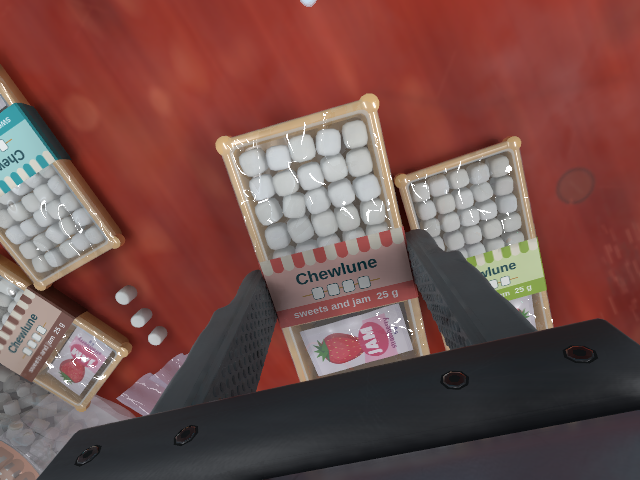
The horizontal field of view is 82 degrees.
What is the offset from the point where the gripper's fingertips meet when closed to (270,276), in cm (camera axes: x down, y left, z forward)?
(0.1, 3.3, -1.1)

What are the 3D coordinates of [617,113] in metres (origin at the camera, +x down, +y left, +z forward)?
(-0.072, -0.169, 0.209)

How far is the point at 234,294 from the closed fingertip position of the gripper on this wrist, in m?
0.100

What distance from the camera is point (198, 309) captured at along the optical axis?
0.259 metres

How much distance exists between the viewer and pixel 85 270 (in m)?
0.254

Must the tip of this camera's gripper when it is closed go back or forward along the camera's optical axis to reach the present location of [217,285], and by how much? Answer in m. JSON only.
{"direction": "forward", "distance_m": 0.068}

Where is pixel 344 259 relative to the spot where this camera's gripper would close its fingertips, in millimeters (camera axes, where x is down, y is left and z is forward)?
(-7, -2, -15)

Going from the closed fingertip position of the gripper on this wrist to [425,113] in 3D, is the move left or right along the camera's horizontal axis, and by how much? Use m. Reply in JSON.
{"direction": "right", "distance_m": 0.052}

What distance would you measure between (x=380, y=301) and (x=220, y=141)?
10.2 cm

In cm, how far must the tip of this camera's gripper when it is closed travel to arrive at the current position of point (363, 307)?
2.1

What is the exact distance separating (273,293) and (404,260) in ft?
0.209

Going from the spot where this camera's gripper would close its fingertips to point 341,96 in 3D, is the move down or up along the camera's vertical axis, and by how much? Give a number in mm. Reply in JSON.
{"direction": "up", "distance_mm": 99}

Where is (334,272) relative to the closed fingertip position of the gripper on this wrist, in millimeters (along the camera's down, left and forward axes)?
(-1, 3, -13)

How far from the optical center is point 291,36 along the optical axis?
204mm

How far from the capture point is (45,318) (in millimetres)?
248

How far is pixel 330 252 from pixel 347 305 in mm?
28

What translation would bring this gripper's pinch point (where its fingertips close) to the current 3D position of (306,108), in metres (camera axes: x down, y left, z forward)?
(-0.093, 0.017, 0.031)

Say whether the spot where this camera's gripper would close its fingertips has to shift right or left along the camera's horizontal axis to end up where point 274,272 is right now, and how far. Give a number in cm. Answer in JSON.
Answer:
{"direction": "left", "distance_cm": 3.1}

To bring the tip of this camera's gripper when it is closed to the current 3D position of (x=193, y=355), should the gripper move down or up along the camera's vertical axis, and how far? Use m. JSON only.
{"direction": "down", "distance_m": 0.022}

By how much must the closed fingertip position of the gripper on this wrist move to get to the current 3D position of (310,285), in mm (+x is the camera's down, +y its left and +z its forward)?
(5, 14, -11)
